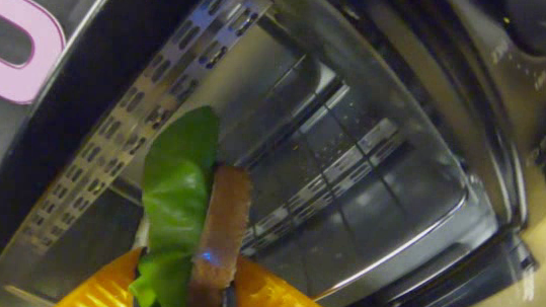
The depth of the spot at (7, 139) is 56.4 cm.
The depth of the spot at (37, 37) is 45.1 cm.
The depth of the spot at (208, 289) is 10.7 cm.
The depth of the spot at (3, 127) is 54.7 cm.
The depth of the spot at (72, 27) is 45.5 cm.
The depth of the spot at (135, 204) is 28.5 cm.
